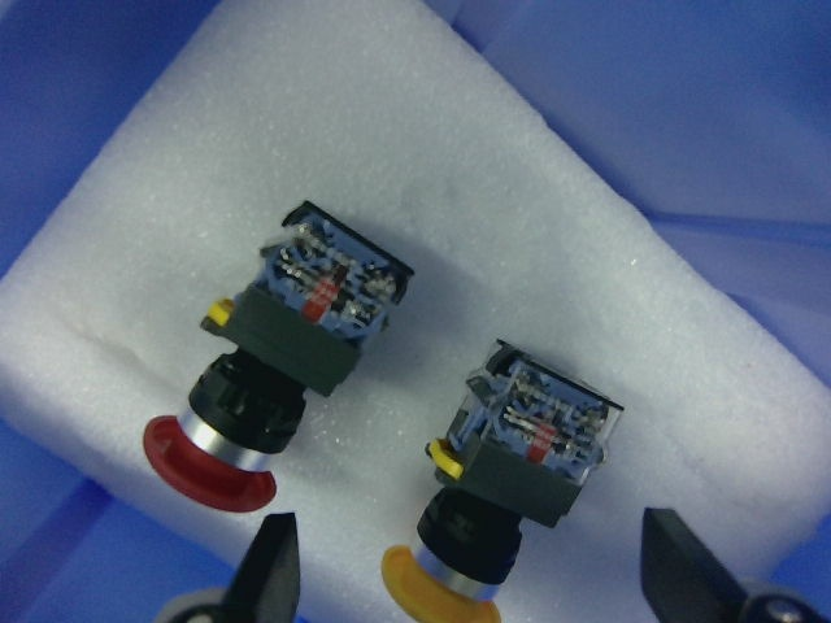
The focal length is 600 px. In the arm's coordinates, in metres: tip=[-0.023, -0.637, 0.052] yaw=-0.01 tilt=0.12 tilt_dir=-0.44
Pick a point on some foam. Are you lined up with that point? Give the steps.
Foam: pixel (356, 109)
Where the gripper would land: (458, 507)
Offset right in the image ≈ -0.024 m
Offset up in the image ≈ 0.113 m
Image right, in the arm's axes = (cos(yaw), sin(yaw)) = (cos(-0.01), sin(-0.01)) = (1.000, -0.010)
Image up, in the arm's axes = (-sin(yaw), cos(yaw)) = (0.010, 1.000)
Move = offset right · image right + offset up · image up = -0.024 · (1.000, -0.010) + 0.113 · (0.010, 1.000) = (-0.023, 0.113) m
New position = tip + move = (-0.023, -0.637) + (-0.023, 0.113) = (-0.046, -0.524) m
Length of the move = √((-0.023)² + 0.113²) = 0.115 m
Lined up (within 0.02 m)? 0.115 ≥ 0.02, so no
